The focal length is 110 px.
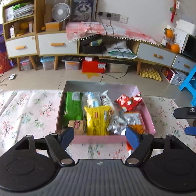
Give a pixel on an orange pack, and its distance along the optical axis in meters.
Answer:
[136, 122], 0.268 meters

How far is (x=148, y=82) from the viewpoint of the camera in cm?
104.2

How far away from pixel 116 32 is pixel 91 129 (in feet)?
2.752

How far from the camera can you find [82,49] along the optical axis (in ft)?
2.880

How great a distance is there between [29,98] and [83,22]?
83.0 centimetres

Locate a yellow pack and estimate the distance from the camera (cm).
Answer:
(97, 122), 24.3 cm

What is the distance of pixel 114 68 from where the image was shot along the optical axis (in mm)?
1037

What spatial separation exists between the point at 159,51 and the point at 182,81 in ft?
1.765

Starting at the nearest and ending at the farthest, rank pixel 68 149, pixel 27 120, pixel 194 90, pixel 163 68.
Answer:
pixel 68 149, pixel 27 120, pixel 194 90, pixel 163 68

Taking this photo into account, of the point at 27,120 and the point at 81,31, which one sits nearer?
the point at 27,120

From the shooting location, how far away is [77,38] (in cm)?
79.9

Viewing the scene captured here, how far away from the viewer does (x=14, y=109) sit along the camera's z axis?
0.924 ft

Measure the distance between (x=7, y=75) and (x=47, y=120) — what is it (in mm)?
1076

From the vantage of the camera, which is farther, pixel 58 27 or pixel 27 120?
pixel 58 27

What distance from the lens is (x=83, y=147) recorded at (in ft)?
0.789

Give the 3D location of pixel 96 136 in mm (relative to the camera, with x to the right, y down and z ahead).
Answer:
(-4, 78, 222)

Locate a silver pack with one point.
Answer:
(116, 123)

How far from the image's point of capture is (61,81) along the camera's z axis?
0.915 m

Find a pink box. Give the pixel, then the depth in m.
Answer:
(148, 116), 0.284 m

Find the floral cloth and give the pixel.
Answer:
(25,114)

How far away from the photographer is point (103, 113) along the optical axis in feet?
0.822

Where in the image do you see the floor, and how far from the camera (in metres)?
(76, 75), 0.979 metres

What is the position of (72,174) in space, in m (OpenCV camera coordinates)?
(-0.013, 0.040, 0.047)
